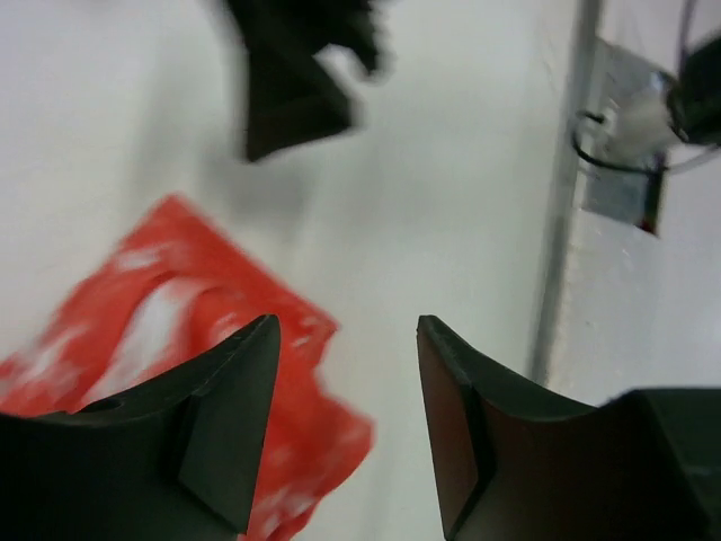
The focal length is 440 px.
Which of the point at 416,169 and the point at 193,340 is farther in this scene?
the point at 416,169

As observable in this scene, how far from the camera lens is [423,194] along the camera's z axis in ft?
1.40

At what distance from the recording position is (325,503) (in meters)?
0.39

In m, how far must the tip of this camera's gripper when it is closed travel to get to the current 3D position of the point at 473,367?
0.06

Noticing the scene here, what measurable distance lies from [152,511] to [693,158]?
2.176 feet

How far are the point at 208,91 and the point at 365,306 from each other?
22.9 centimetres

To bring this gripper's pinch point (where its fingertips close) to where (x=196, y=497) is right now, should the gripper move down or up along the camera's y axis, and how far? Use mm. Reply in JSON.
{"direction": "down", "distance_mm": 23}

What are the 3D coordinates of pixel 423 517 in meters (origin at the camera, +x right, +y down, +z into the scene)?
(0.056, 0.229, 0.415)

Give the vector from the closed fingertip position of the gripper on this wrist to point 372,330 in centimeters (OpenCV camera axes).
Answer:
(1.4, 3.3, 25.7)

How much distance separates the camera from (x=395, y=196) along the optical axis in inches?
16.49

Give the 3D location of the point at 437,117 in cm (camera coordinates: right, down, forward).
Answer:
(7.4, -15.8, 43.6)

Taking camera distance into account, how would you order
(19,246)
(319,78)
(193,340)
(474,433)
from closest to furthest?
(474,433) < (319,78) < (193,340) < (19,246)

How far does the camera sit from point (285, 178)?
38.7 centimetres

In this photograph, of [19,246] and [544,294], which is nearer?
[19,246]

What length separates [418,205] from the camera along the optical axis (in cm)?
42.6

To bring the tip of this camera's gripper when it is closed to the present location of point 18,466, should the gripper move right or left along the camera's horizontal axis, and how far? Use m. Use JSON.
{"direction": "left", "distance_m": 0.028}

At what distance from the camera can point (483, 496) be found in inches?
2.66

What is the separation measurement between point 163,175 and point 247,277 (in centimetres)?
10.8

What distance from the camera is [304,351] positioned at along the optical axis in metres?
0.35

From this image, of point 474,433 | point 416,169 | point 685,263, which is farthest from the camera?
point 685,263

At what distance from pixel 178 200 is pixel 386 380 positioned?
0.24m

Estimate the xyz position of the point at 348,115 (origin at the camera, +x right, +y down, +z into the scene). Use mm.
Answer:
(-7, -73, 198)

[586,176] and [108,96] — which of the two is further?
[586,176]

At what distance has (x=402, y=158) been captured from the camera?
16.64 inches

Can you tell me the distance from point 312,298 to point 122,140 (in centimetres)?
19.9

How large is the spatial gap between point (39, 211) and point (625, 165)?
0.57 metres

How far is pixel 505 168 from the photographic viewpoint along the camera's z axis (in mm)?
458
